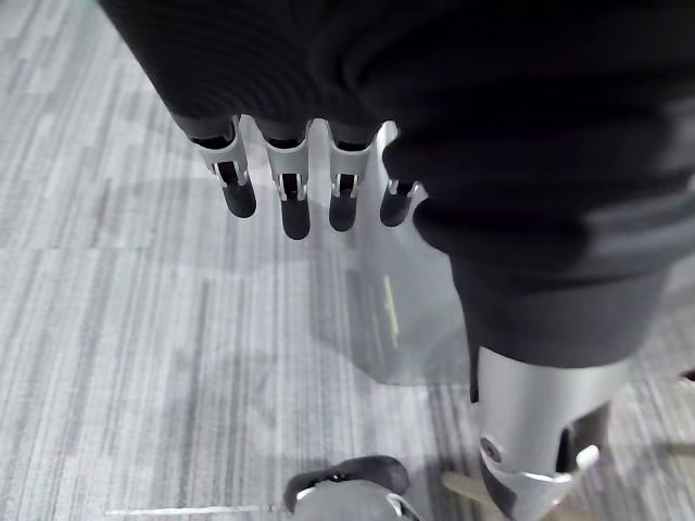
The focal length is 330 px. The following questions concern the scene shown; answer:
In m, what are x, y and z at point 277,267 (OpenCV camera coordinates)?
(-0.155, -0.008, 0.647)

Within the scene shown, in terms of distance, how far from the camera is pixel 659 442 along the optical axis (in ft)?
1.848

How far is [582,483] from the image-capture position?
1.736 feet

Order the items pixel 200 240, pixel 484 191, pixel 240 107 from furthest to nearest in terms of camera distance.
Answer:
pixel 200 240 > pixel 240 107 > pixel 484 191

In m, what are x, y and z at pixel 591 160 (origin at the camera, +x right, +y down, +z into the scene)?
(0.031, -0.015, 0.043)

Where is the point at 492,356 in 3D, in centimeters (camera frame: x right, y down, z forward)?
(2.9, 1.8, 6.8)

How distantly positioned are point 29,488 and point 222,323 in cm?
36.1

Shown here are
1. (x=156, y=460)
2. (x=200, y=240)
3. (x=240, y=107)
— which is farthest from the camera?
(x=200, y=240)

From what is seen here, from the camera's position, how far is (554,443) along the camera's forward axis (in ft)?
0.273

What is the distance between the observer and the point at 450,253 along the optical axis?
6.2 cm

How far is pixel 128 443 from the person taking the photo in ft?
1.691

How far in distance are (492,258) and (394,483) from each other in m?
0.525

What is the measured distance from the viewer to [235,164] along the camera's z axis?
5.13 inches

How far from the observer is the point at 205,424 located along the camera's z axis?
532 millimetres

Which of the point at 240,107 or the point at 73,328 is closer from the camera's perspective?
the point at 240,107

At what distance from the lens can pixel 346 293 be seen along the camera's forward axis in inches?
24.89

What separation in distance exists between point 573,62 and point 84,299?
30.43 inches

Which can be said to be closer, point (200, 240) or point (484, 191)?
point (484, 191)

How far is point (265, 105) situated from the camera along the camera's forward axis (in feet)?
0.251

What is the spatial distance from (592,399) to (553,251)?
0.158 ft

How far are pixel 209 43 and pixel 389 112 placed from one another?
0.036 metres

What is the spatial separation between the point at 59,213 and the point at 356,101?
2.819 ft

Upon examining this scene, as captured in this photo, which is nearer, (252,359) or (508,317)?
(508,317)
